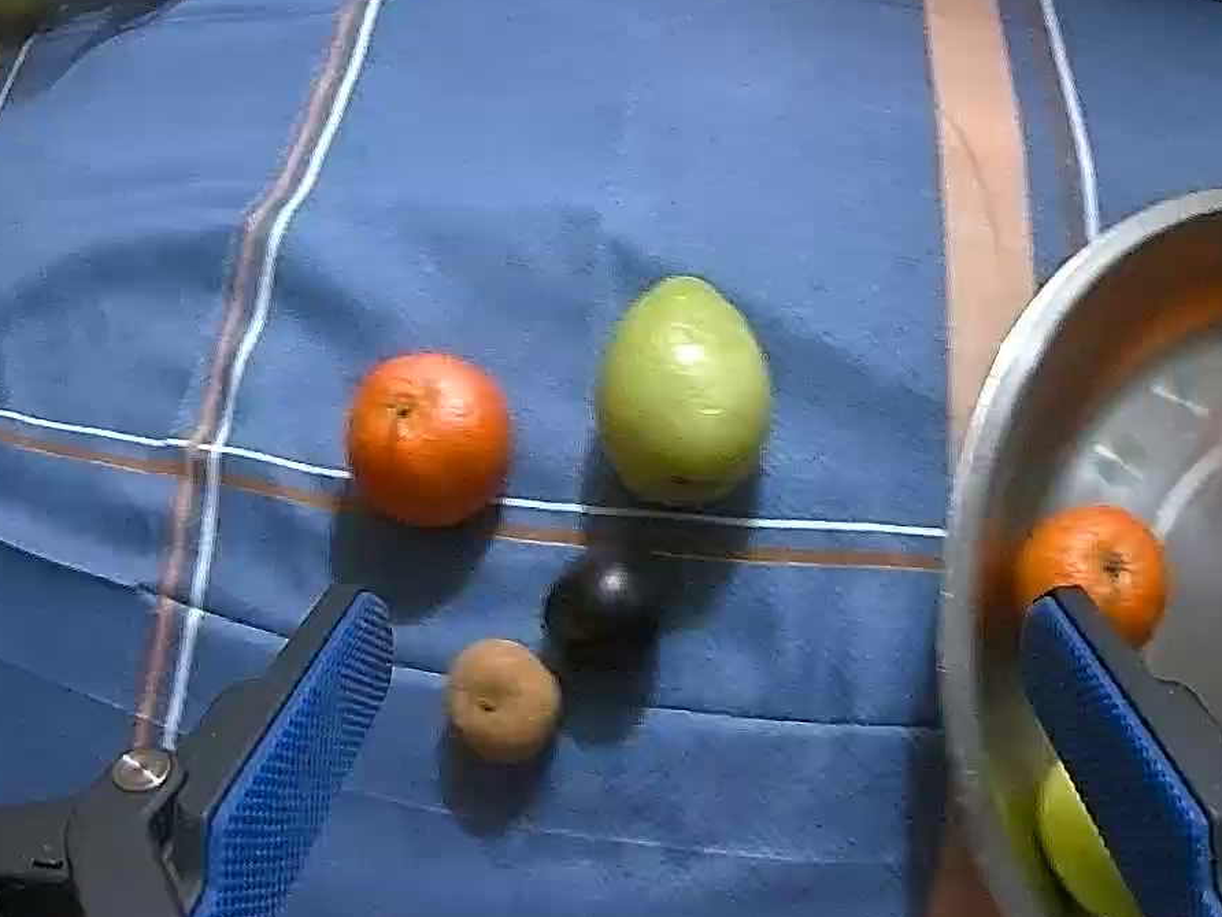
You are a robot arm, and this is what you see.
If this photo were turned upside down, which would then appear higher in it: the green mango or the small brown fruit at 503,701?
the small brown fruit
If the robot must leave behind whichever item appears nearer the top of the photo, which of the dark plum or the green mango does it take?
the dark plum
